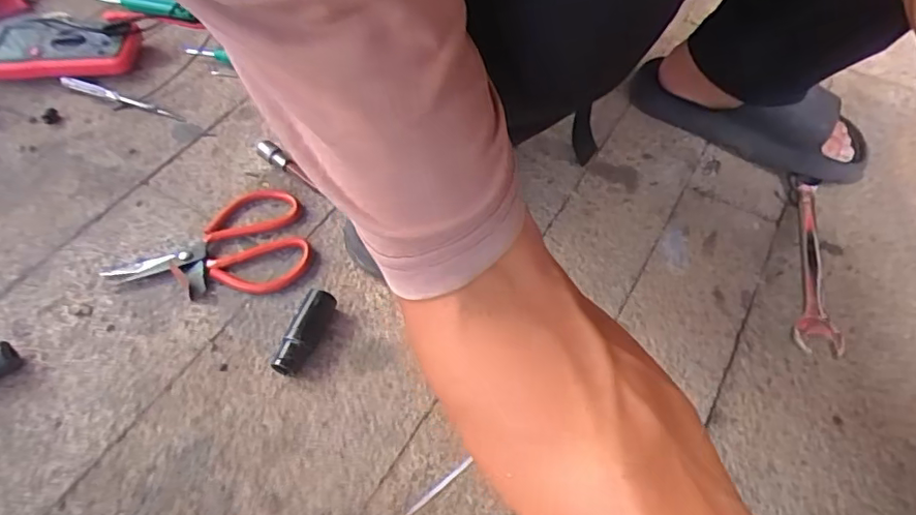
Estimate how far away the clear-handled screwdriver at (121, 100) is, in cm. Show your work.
Opposite edges: (59, 80), (184, 119)
True size parallel to the image plane ≈ 15.8 cm
Apparent size = √((184 − 59)² + (119 − 80)²) = 131 px
Focal length ≈ 590 px
Distance = focal length × true size ÷ apparent size = 590 × 15.8 ÷ 131 = 71.2 cm
